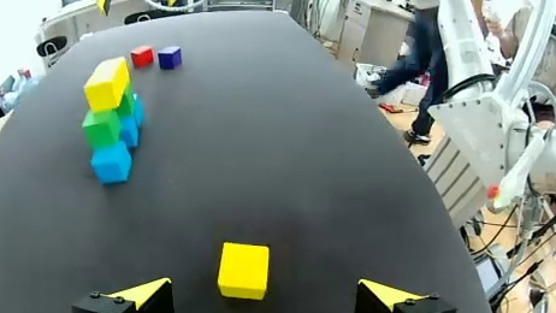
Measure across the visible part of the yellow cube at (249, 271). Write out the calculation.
Real size: about 3.0 cm
Edge pixels: (219, 268), (266, 273)
Size in pixels = sqrt((266 - 219)^2 + (273 - 268)^2) = 47 px
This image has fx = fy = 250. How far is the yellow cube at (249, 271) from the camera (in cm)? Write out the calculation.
Distance from the camera = focal length * real size / size in pixels = 250 * 3.0 / 47 = 16.0 cm
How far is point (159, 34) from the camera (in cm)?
51.5
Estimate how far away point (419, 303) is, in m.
0.067
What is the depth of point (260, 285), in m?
0.151
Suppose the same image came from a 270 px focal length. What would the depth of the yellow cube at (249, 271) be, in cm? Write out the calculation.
Distance from the camera = focal length * real size / size in pixels = 270 * 3.0 / 47 = 17.2 cm
